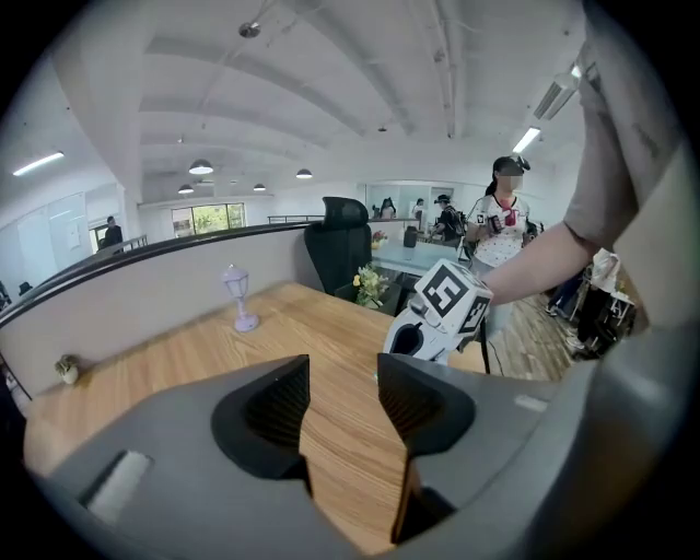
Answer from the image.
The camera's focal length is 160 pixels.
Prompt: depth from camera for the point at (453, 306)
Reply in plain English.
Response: The range from the camera to the point at (453, 306) is 0.17 m.

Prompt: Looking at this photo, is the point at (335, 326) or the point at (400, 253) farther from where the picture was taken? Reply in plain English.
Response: Of the point at (335, 326) and the point at (400, 253), the more distant from the viewpoint is the point at (400, 253).

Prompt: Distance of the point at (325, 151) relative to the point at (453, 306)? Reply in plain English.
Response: Straight-line distance, the point at (453, 306) to the point at (325, 151): 6.54 m.

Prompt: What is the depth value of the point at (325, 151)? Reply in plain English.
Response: From the viewpoint of this photo, the point at (325, 151) is 4.91 m away.

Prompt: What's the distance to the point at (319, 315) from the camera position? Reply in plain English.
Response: The point at (319, 315) is at a depth of 0.53 m.

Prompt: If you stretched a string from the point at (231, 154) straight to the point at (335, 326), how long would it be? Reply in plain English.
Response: Straight-line distance, the point at (231, 154) to the point at (335, 326): 6.51 m.

